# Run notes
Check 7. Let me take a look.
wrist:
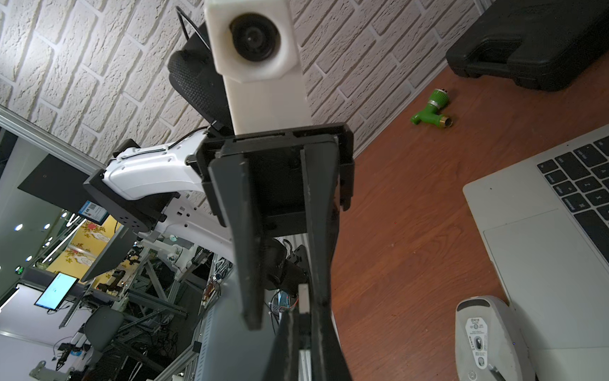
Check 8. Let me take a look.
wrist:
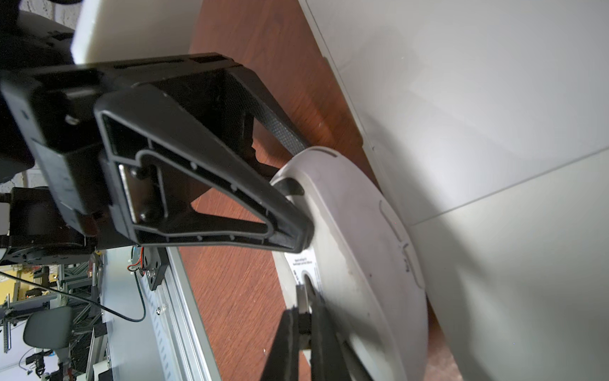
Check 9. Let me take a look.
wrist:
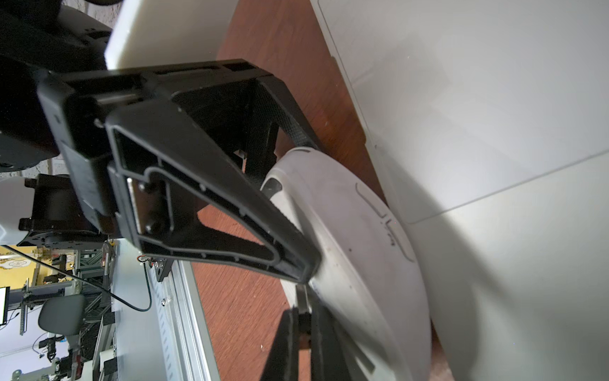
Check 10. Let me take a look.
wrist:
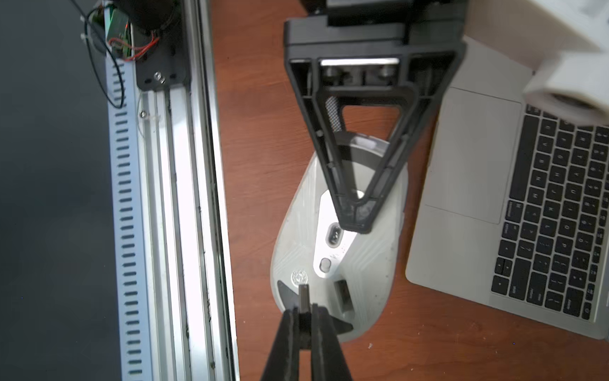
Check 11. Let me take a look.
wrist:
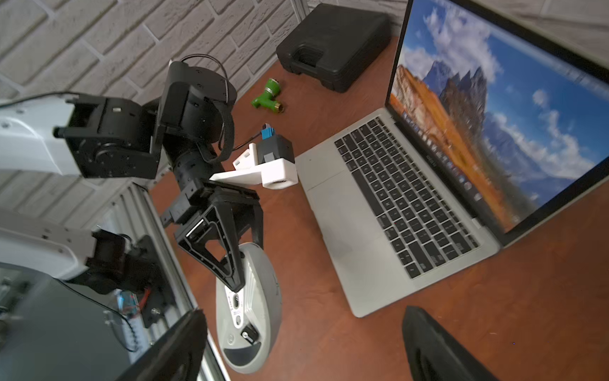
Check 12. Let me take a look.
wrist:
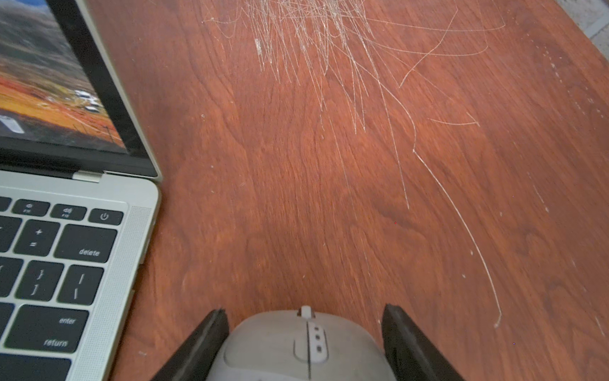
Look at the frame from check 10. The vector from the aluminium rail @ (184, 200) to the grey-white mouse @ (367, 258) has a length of 26cm.
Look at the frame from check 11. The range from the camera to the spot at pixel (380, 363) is 31cm.
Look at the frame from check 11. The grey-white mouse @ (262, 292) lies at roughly 22cm from the camera.
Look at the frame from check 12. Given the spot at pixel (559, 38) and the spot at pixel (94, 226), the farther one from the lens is the spot at pixel (559, 38).
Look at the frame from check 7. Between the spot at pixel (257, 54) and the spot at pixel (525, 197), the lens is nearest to the spot at pixel (257, 54).
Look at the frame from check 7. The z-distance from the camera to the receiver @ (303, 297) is 10cm.
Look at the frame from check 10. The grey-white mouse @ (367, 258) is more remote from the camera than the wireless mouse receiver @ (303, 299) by 2cm.
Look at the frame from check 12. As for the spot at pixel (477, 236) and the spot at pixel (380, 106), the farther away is the spot at pixel (380, 106).
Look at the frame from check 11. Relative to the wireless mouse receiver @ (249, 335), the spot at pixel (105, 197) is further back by 45cm.
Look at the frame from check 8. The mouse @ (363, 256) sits 8cm from the camera.
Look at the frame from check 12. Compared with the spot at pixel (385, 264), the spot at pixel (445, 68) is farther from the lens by 7cm.
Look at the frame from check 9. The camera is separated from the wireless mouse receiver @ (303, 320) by 9cm.
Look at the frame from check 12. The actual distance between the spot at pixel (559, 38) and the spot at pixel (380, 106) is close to 24cm.
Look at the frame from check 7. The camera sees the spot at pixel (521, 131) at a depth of 37cm.
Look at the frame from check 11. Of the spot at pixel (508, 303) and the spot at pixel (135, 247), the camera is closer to the spot at pixel (508, 303).
